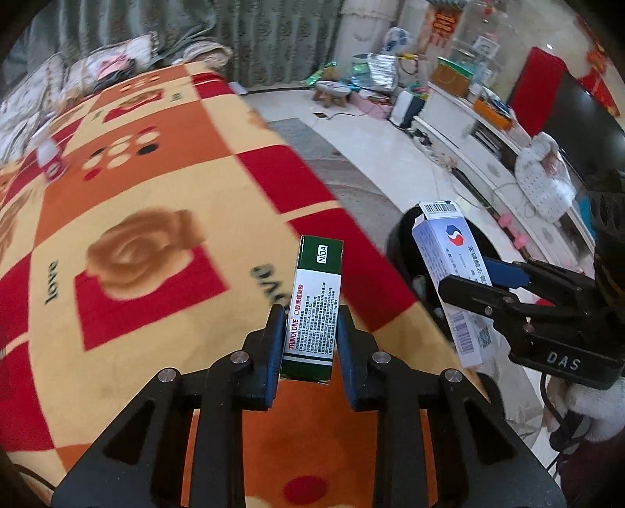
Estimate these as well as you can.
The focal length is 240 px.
Prompt: How far would I have to move to get from the surface at [399, 190] to the surface at [245, 446] in a straight line?
Options: 184 centimetres | 118 centimetres | 76 centimetres | 286 centimetres
Response: 118 centimetres

Prompt: distance from camera to the surface at [260, 122]?
Options: 19 centimetres | 35 centimetres
Response: 35 centimetres

Prompt: the depth at the surface at [422, 289]?
Options: 320 centimetres | 162 centimetres | 42 centimetres | 82 centimetres
Response: 42 centimetres

Prompt: The surface at [245, 446] is how far from the camera?
Options: 7 centimetres | 13 centimetres | 4 centimetres
Response: 13 centimetres

